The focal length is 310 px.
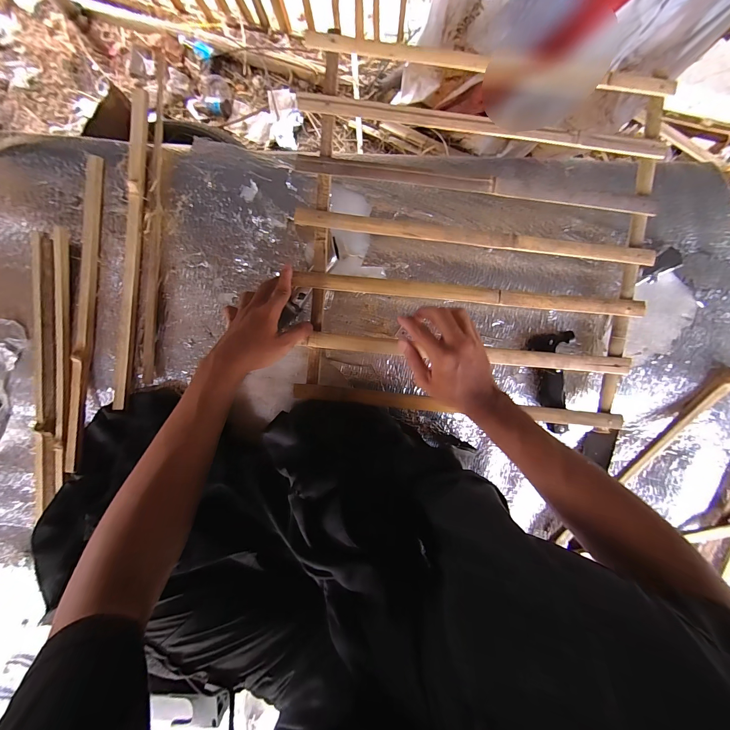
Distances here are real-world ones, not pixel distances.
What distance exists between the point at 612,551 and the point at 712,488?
41.8cm

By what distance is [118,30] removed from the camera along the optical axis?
1.276 meters

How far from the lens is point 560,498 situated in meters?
0.330

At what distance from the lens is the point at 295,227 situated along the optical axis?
1.618ft

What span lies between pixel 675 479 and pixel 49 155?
116.6 cm

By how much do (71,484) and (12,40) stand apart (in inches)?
79.80

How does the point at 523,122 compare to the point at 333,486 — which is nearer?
the point at 333,486

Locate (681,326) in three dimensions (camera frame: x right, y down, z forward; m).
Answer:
(0.493, -0.060, 0.484)

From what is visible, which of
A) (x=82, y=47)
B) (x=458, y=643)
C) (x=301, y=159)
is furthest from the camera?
(x=82, y=47)

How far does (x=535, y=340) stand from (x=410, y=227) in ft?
0.853

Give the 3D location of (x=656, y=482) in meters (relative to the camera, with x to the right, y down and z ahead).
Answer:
(0.484, 0.195, 0.515)

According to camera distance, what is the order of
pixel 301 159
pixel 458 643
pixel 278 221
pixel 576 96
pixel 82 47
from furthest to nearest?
1. pixel 82 47
2. pixel 576 96
3. pixel 278 221
4. pixel 301 159
5. pixel 458 643

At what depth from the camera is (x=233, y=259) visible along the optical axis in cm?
49.9

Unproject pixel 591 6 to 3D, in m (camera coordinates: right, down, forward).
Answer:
(0.430, -0.679, 0.588)

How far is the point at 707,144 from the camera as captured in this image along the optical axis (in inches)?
40.55

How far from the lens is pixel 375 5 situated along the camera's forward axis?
38.43 inches

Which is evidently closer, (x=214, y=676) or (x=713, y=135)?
(x=214, y=676)

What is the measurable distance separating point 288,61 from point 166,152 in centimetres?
94.3

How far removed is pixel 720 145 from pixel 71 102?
240.0 centimetres

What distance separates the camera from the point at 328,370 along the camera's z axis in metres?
0.489

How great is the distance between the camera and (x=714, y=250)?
0.488 meters

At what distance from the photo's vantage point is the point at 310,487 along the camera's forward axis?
1.257 feet
